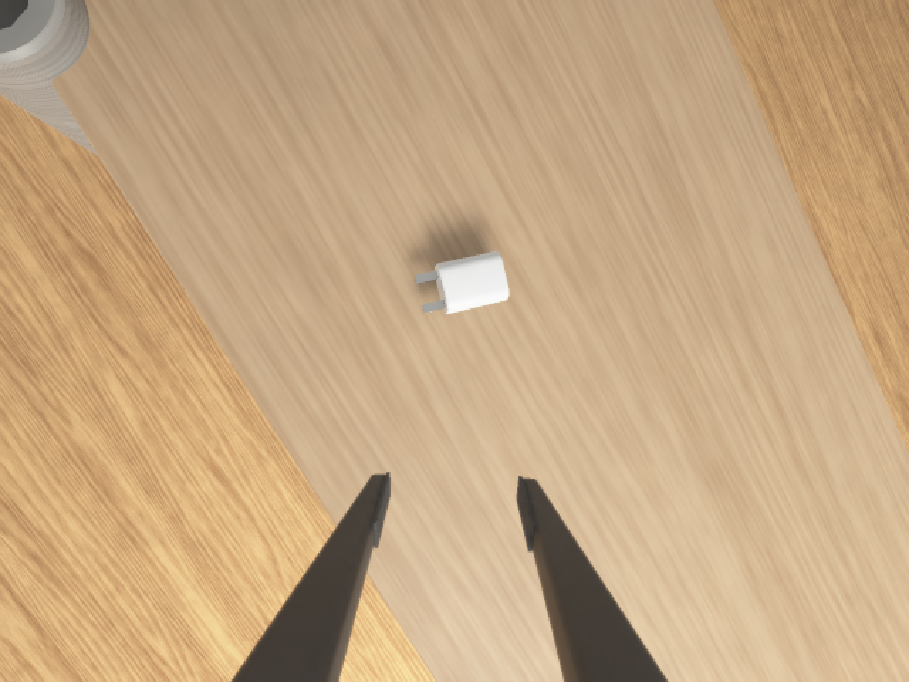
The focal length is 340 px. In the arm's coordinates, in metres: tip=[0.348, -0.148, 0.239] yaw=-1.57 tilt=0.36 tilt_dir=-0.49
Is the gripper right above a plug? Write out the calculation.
Plug: at (467, 283)
Where the gripper would land: (416, 399)
Gap right in the image ≈ 0.032 m
Gap up in the image ≈ 0.089 m
Image right, in the arm's axes = (cos(yaw), sin(yaw)) = (cos(-1.57), sin(-1.57)) = (0.001, -1.000)
Image up, in the arm's axes = (-sin(yaw), cos(yaw)) = (1.000, 0.001)
Move = gap right × image right + gap up × image up = 0.032 × (0.001, -1.000) + 0.089 × (1.000, 0.001) = (0.089, -0.032) m
New position = tip + move = (0.348, -0.148) + (0.089, -0.032) = (0.437, -0.180) m
Length of the move = √(0.089² + (-0.032)²) = 0.095 m
Lined up (within 0.02 m)? 0.095 ≥ 0.02, so no
